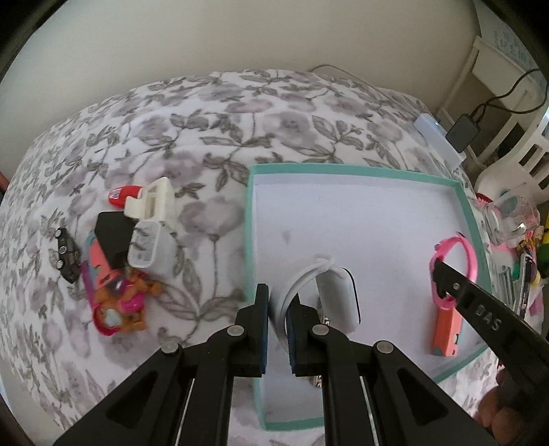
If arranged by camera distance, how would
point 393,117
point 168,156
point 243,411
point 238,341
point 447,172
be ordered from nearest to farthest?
point 238,341, point 243,411, point 168,156, point 447,172, point 393,117

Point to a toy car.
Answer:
(67, 254)

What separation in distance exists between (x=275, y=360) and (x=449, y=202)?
12.13 inches

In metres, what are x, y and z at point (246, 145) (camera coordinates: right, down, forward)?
(-0.034, -0.111, 0.241)

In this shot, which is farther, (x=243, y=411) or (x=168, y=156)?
(x=168, y=156)

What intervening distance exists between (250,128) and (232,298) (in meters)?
0.213

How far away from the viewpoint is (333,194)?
216 millimetres

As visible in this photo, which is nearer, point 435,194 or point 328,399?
point 328,399

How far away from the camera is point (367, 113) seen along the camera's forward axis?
287 millimetres

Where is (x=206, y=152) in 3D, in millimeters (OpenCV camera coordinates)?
(-79, -97, 225)

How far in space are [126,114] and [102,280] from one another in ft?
1.081

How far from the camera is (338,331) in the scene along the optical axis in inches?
3.04

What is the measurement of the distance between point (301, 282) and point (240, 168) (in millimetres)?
166

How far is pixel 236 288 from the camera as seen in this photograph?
180mm

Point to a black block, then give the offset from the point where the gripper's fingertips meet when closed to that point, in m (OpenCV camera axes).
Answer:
(113,235), offset (-0.146, -0.035, 0.022)

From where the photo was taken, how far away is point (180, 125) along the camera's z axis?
0.257 meters

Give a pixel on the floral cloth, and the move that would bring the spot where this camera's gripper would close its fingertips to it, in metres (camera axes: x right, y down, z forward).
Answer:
[192, 137], offset (-0.109, -0.167, 0.118)

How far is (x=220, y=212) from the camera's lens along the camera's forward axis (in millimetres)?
207

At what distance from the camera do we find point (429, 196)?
0.744 feet

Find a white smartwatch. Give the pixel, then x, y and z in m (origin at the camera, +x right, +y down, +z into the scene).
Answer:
[338, 297], at (0.038, 0.036, 0.116)

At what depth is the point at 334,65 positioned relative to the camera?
0.336 meters

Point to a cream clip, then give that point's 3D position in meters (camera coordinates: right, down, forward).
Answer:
(153, 202), at (-0.118, -0.032, 0.181)

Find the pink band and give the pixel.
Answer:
(458, 264)
